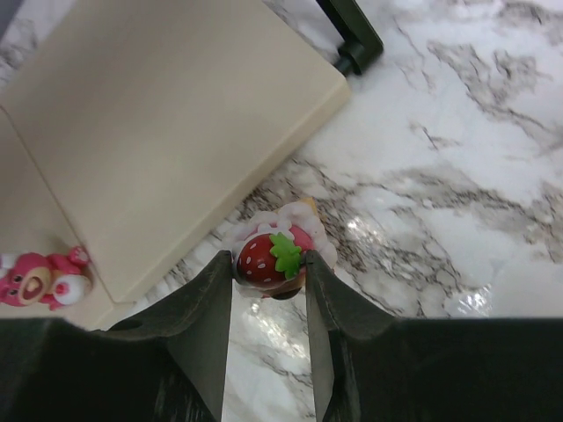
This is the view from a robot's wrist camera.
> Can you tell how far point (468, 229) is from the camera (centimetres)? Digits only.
21.2
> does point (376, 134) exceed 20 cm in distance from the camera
Yes
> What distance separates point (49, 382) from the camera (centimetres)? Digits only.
3.7
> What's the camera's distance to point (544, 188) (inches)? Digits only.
8.0
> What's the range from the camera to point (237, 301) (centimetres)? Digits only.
25.3
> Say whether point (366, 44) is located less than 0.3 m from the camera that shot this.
Yes
